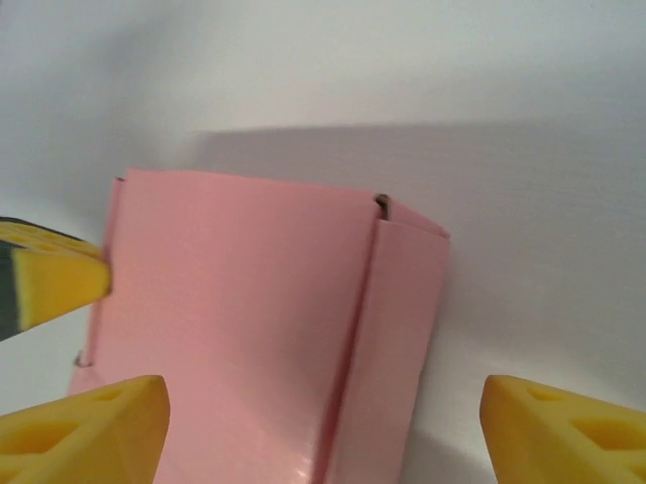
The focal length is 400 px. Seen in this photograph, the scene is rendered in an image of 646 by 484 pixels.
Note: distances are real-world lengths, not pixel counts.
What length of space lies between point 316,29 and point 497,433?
168 mm

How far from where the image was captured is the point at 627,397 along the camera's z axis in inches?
3.93

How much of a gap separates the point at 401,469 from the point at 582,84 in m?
0.133

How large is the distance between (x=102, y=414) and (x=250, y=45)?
0.184m

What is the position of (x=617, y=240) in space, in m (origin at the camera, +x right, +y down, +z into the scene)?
(0.078, 0.000, 0.104)

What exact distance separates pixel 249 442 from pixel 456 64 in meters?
0.138

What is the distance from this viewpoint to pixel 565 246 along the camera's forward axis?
11.1cm

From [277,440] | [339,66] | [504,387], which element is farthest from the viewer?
[339,66]

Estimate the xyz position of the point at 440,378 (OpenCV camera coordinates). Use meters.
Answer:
(0.038, 0.044, 0.127)

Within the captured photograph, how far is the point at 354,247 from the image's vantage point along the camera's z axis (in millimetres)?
92

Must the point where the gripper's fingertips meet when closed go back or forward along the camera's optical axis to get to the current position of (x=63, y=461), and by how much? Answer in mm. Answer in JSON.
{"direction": "back", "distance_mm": 36}

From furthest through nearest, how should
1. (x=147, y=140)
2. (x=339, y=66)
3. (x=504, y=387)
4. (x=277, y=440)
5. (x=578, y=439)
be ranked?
(x=147, y=140)
(x=339, y=66)
(x=277, y=440)
(x=504, y=387)
(x=578, y=439)

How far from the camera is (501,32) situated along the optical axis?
0.127 meters

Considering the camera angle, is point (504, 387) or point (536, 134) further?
point (536, 134)

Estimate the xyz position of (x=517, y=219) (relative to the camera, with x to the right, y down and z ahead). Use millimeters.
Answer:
(58, -7, 119)

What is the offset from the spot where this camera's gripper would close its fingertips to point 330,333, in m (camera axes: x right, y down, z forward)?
(0.000, -0.013, 0.002)

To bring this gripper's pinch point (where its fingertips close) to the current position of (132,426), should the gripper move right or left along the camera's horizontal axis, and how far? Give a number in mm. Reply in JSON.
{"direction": "left", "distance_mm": 39}

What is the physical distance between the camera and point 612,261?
104 mm

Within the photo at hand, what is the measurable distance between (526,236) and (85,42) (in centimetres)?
36.8

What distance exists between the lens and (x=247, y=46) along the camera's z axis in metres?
0.201

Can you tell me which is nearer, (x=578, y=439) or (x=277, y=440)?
(x=578, y=439)

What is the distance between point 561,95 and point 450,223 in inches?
1.94

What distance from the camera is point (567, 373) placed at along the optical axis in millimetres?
108

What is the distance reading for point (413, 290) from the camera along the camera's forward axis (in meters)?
0.106

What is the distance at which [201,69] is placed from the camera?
0.730ft

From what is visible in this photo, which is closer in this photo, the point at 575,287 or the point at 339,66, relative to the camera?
the point at 575,287

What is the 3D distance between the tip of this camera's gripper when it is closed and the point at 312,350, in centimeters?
1.1
